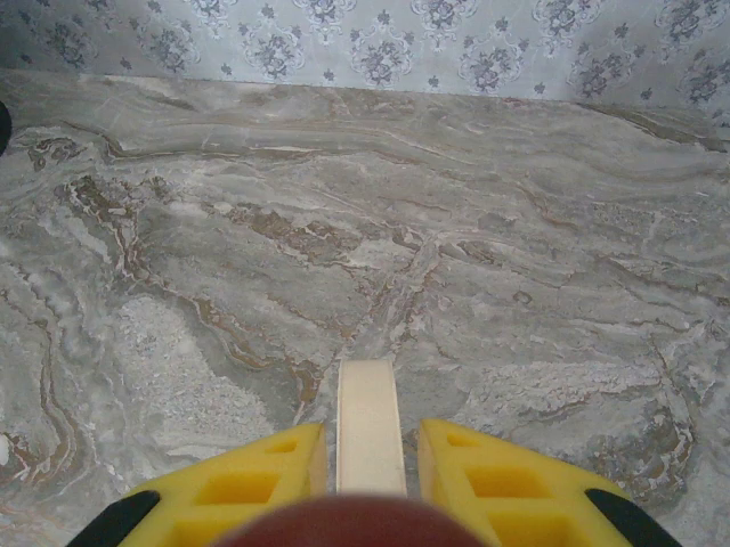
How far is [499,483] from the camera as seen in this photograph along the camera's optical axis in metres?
0.071

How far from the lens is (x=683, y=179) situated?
0.427 meters

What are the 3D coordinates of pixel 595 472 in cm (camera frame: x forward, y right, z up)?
(27.7, 14.4, -12.5)

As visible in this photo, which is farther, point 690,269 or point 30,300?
point 690,269

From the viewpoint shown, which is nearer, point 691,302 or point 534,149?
point 691,302

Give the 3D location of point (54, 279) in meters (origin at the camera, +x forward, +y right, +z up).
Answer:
(0.352, -0.249, -0.005)

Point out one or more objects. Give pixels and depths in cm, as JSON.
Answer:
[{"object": "flat cream handle", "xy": [367, 427], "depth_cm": 9.4}]

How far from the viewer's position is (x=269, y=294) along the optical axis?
0.348 metres

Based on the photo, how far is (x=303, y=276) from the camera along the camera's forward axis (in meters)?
0.358

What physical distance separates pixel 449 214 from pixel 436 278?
7.1 centimetres

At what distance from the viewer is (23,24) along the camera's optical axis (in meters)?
0.473

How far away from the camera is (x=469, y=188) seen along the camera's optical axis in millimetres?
416

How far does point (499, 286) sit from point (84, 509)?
31.6 centimetres

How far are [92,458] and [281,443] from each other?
0.880ft

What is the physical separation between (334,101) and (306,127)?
52 mm

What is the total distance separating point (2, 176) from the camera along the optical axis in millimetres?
417

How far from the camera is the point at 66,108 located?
476 mm
